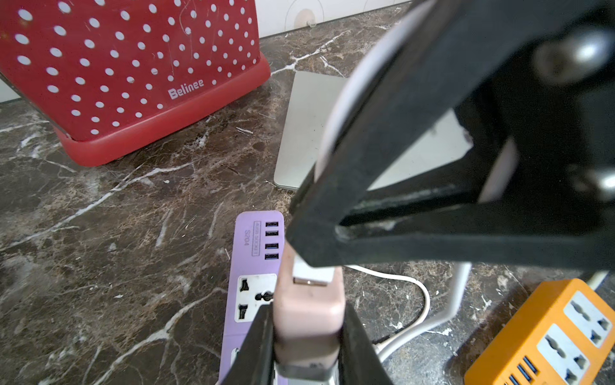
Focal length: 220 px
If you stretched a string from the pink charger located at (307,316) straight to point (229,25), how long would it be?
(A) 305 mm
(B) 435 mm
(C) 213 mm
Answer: A
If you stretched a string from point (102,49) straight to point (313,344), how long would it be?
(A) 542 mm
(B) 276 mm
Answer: B
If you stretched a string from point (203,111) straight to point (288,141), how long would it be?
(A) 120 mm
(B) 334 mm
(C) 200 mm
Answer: A
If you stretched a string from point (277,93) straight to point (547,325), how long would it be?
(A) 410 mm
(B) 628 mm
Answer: A
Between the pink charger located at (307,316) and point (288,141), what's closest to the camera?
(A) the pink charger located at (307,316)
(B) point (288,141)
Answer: A
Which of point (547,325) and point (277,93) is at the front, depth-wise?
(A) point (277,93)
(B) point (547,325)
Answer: B
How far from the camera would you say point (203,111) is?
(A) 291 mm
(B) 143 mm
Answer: A
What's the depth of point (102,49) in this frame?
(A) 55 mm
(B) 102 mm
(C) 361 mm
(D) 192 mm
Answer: D
